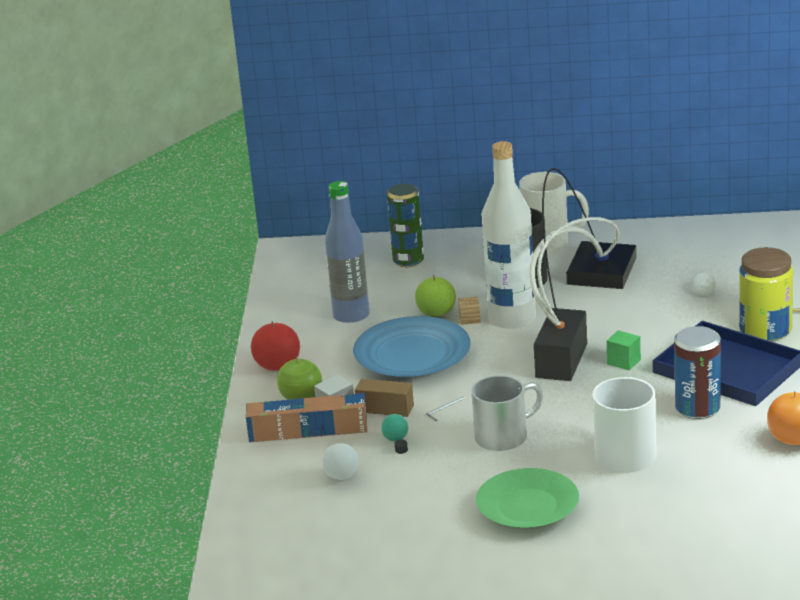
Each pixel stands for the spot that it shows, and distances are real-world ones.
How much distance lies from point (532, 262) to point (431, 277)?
227 millimetres

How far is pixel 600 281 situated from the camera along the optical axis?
11.330ft

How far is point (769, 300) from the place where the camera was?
323.3 centimetres

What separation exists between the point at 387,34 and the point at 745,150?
649 millimetres

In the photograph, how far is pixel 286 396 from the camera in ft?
10.505

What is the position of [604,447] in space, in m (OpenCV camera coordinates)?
(0.287, 0.207, 2.992)

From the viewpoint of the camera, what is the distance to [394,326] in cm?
337.8

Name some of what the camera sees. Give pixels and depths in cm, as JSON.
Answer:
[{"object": "can", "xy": [405, 225], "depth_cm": 352.8}, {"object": "bottle", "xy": [507, 247], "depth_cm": 329.8}]

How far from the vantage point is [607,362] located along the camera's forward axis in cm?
325.1

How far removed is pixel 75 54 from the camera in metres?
5.564

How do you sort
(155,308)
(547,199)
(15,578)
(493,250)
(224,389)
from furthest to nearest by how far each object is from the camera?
(155,308) → (224,389) → (15,578) → (547,199) → (493,250)

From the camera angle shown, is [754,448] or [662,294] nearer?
[754,448]

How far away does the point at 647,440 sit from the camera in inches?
117.44

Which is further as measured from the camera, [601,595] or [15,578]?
[15,578]

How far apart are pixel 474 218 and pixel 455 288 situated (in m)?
0.293

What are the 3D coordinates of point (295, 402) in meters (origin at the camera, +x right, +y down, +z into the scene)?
(-0.154, 0.151, 3.140)

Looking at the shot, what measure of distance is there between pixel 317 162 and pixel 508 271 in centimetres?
54.1

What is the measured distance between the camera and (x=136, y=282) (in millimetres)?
5247
